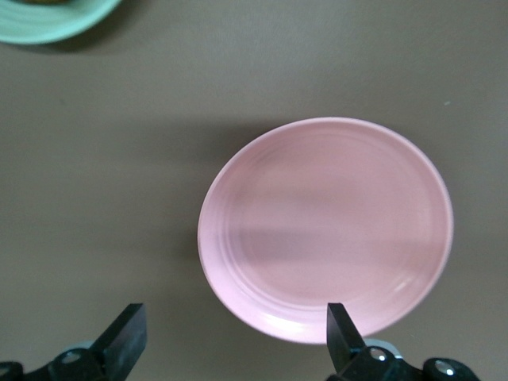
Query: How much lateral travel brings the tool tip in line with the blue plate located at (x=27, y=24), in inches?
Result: 5.7in left.
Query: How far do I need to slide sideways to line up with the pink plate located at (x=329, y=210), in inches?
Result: 2.8in right.
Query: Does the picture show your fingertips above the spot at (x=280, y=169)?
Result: No.
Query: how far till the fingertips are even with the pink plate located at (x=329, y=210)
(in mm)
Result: 97mm.
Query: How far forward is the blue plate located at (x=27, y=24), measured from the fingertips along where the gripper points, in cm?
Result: 5.8cm.
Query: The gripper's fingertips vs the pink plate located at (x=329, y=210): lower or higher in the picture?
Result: Lower.
